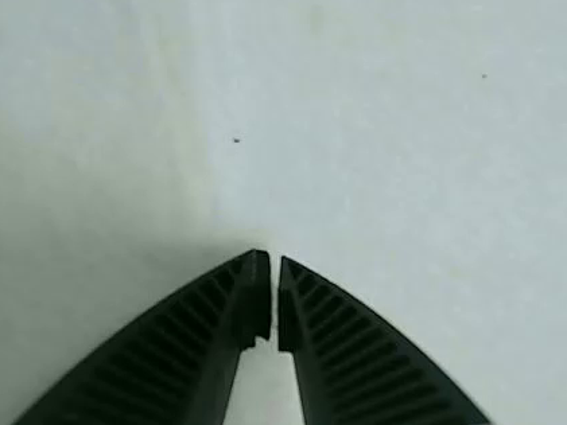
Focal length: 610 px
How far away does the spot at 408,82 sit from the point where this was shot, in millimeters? 128 mm or so.
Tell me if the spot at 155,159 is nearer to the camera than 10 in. Yep.
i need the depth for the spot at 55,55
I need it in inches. Around 4.5 in.
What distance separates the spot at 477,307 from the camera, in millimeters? 138 mm or so.
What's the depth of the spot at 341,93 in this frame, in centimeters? 12.5 cm or so.
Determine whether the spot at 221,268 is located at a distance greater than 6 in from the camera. Nope.
